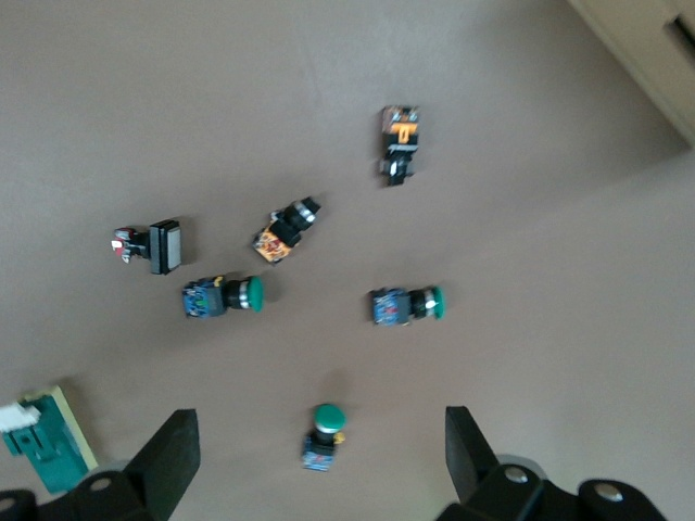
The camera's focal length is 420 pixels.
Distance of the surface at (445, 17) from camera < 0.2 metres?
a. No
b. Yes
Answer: a.
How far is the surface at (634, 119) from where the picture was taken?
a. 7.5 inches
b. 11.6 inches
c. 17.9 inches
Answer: c.
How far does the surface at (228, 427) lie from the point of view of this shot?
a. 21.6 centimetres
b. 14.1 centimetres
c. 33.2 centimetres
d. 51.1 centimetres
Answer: d.
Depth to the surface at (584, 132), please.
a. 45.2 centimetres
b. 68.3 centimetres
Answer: a.
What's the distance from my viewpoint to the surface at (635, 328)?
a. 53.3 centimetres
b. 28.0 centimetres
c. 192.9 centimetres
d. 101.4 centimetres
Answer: a.
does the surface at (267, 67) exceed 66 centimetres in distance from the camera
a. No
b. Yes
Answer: a.
